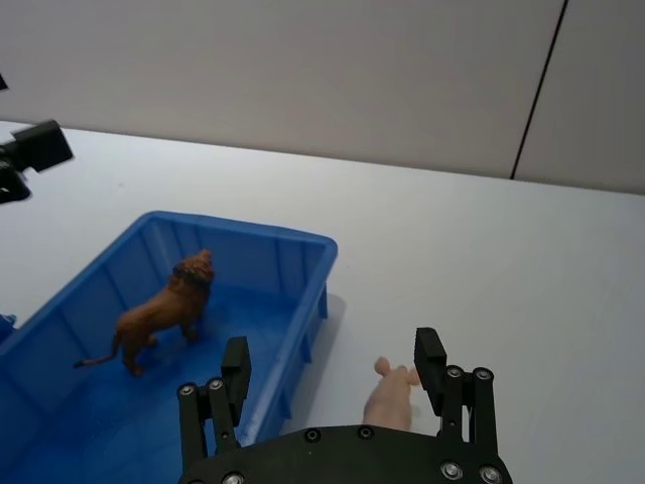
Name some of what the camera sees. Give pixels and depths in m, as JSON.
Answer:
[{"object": "counter", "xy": [524, 262], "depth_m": 0.394}, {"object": "pig", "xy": [392, 398], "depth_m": 0.236}, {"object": "box", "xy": [253, 229], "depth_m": 0.326}]

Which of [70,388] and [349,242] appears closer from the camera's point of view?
[70,388]

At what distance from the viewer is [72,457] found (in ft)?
0.85

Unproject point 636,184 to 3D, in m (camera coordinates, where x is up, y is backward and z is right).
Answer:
(0.072, -0.481, 0.387)

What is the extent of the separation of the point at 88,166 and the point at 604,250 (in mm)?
655

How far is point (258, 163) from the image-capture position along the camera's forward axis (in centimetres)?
55.9

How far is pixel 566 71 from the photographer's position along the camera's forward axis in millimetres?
430

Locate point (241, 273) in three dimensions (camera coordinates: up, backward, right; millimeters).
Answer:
(-28, -356, -71)

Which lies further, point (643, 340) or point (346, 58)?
point (346, 58)

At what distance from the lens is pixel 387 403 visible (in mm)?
233

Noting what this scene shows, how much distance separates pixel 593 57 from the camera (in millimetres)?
416

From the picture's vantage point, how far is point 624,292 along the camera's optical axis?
36.0cm

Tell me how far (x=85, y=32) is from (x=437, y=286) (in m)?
0.59

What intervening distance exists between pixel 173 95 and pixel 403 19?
0.34 metres

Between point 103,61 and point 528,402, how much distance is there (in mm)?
678

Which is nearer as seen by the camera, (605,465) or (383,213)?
(605,465)

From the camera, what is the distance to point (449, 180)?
510mm

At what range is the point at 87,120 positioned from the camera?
2.182ft
